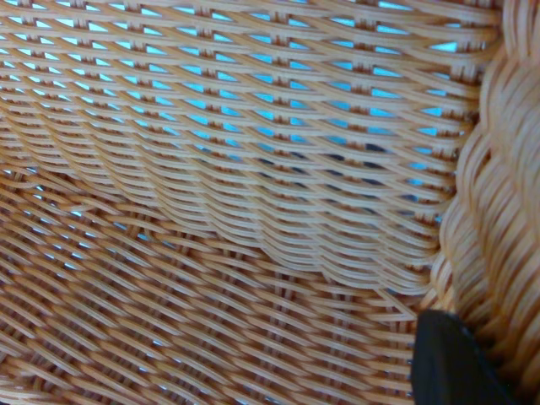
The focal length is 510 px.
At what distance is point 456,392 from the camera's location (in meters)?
0.088

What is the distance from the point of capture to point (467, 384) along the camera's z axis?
91 mm

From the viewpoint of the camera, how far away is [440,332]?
0.109 metres

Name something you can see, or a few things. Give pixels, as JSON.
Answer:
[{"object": "brown basket", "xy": [235, 193]}]
